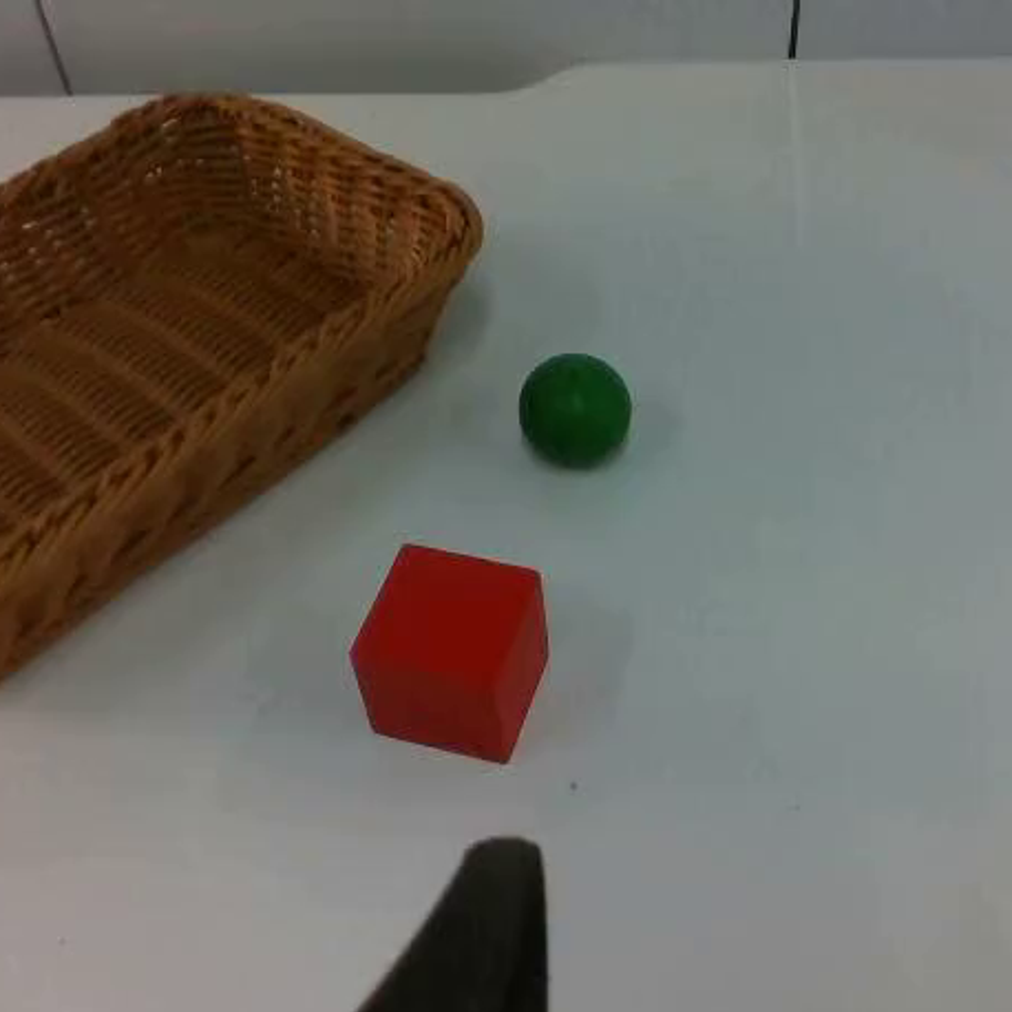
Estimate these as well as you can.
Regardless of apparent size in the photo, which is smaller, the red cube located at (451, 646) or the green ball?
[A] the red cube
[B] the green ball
B
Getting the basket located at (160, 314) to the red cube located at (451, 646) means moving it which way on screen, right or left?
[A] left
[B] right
B
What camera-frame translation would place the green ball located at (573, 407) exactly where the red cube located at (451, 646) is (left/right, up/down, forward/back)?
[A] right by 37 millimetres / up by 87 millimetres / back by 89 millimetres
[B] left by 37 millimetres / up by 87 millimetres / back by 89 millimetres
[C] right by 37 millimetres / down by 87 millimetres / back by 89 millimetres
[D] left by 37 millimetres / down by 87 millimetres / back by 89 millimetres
D
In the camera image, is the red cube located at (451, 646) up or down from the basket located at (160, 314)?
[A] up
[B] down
B
